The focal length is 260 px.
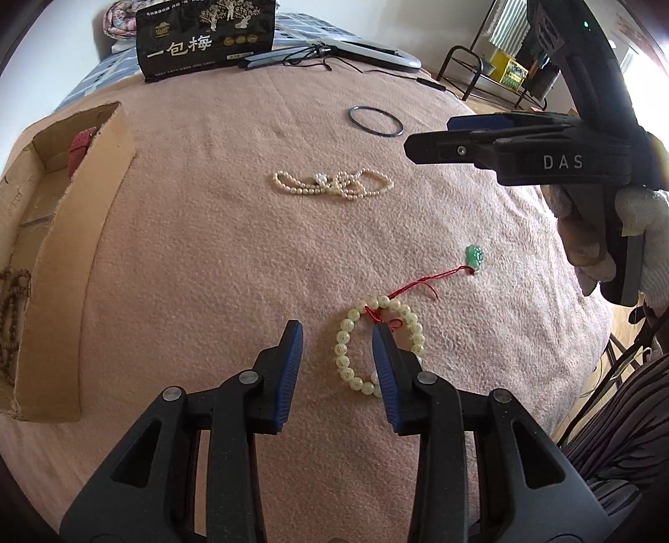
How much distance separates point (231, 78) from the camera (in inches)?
11.47

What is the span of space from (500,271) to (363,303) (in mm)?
145

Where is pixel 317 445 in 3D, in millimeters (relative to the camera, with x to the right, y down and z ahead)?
(-10, 100, 115)

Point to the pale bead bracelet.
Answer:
[341, 349]

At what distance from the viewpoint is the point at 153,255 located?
14.5 cm

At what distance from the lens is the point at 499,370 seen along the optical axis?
15.6cm

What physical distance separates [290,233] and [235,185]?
6.4 cm

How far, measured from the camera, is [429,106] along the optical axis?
355 mm

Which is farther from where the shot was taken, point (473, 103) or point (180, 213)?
point (473, 103)

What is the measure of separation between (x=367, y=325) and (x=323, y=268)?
4.6 cm

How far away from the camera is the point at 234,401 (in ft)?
0.204

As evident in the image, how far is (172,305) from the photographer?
13.4cm

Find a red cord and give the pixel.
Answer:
[414, 283]

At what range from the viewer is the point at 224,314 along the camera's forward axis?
14.0cm

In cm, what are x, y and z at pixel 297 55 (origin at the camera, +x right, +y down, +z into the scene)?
(-6.8, -37.6, 35.2)

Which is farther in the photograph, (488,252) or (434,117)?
(434,117)

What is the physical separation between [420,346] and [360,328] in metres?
0.042

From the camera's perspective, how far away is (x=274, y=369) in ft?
0.264

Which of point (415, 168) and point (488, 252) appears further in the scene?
point (415, 168)
